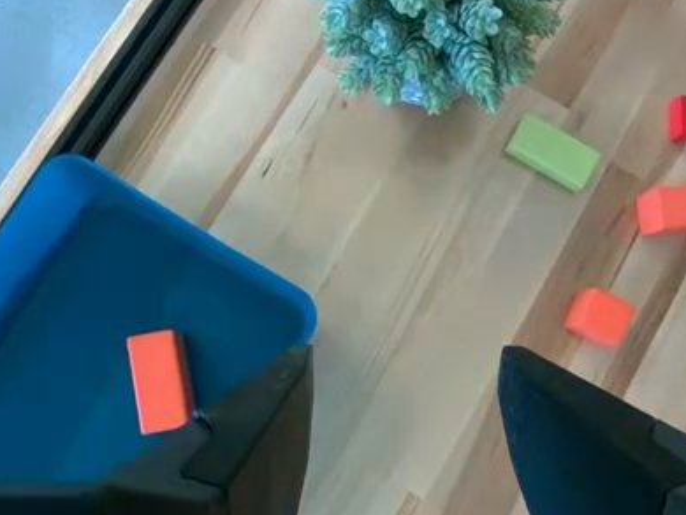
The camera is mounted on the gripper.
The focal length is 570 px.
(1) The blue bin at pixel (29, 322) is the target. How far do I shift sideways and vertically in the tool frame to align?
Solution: left 23.8 cm / down 10.5 cm
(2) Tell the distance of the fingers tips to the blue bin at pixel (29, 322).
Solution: 36.2 cm
